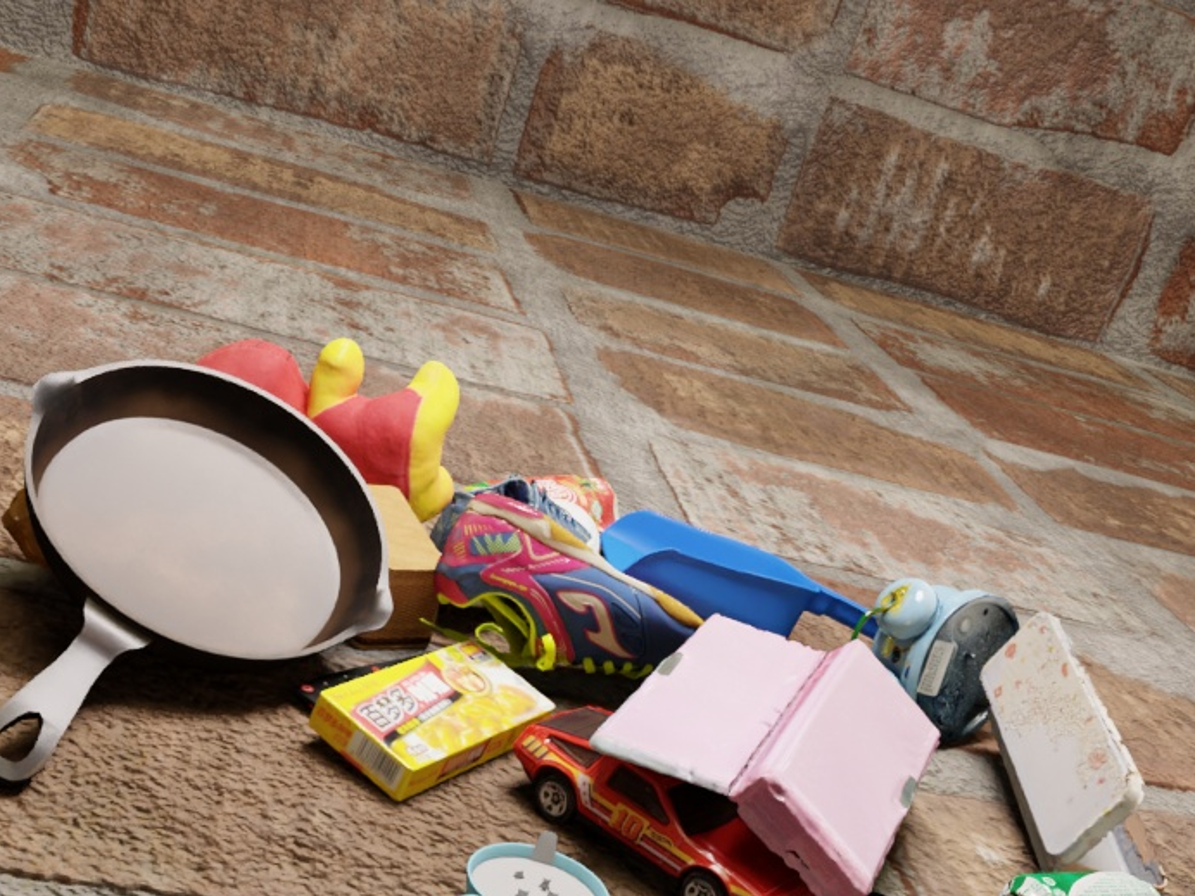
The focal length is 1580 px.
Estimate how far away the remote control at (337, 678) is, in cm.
99.0
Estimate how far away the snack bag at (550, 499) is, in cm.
132.8
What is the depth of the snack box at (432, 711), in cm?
94.9
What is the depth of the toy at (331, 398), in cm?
116.5
